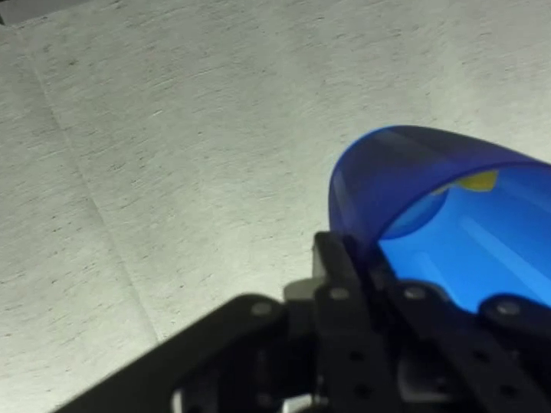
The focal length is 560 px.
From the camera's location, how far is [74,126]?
40.94 inches

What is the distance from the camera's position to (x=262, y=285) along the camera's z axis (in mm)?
1234

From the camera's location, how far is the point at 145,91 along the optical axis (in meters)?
1.059

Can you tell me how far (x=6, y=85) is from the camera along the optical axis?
98.6cm

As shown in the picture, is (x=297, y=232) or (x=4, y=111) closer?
(x=4, y=111)

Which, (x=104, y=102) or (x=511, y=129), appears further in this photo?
(x=511, y=129)

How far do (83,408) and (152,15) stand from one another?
3.368ft

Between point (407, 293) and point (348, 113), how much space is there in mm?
1080

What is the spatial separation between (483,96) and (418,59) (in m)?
0.193

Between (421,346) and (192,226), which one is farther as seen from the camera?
(192,226)

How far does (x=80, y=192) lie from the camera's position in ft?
3.538

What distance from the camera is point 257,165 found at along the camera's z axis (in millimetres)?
1162

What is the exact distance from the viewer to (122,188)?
1100 millimetres

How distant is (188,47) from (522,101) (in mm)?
775

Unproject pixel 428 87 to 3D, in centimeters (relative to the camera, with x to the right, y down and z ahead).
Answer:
(32.3, -25.4, 122.1)

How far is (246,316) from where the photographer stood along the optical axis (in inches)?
4.66

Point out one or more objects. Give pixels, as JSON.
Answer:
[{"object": "dark blue cup", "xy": [405, 180]}]

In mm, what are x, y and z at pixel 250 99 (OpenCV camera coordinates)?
(-52, -215, 1118)
